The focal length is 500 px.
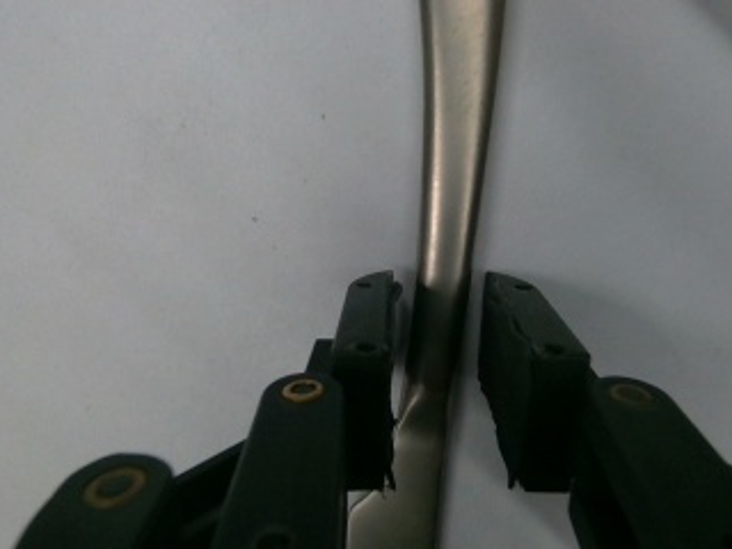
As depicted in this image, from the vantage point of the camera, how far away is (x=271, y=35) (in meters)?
0.101

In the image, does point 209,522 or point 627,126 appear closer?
point 209,522

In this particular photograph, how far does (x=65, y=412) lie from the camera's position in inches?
4.82

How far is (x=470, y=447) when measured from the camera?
0.105 m

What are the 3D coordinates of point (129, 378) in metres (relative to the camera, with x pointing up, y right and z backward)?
(-0.024, -0.055, -0.119)

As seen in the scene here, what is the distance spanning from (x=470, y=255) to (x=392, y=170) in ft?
0.078

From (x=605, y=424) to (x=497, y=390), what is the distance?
2.1cm

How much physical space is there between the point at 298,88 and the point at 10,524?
132 mm

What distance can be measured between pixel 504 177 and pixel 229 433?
85mm

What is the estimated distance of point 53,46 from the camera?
10.7cm

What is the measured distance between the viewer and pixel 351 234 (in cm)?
10.6

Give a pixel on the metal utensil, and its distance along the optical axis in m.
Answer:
(456, 172), 0.099 m

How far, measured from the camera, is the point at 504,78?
0.316 feet

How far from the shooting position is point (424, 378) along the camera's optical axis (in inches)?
3.73

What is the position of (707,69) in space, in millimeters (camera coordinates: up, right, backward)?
(39, 65, -91)

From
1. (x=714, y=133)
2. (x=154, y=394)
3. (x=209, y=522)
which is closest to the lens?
(x=209, y=522)

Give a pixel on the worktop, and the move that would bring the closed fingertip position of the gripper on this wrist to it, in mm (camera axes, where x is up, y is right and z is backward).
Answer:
(131, 172), offset (31, -65, 2)

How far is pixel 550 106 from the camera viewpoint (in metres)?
0.096
